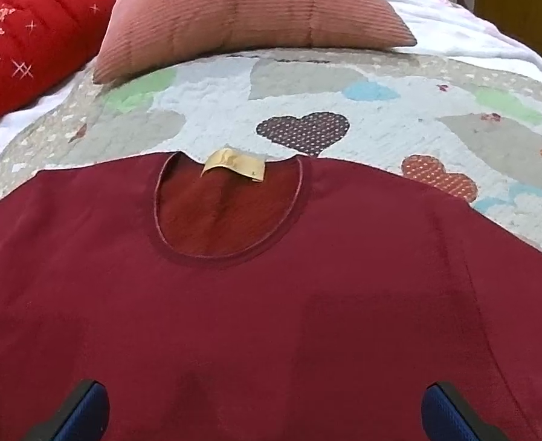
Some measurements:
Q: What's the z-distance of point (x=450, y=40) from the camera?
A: 56.9 centimeters.
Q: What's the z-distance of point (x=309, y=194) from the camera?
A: 24.0 centimeters.
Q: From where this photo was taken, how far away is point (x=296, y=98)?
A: 36.0 centimeters.
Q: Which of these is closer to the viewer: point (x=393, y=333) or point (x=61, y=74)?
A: Point (x=393, y=333).
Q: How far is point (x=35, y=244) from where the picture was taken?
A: 22.1 centimeters.
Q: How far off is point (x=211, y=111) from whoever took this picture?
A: 35.9 centimeters.
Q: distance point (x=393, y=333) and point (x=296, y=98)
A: 26.3 centimeters.
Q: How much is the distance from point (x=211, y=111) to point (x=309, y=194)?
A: 17.2 centimeters.
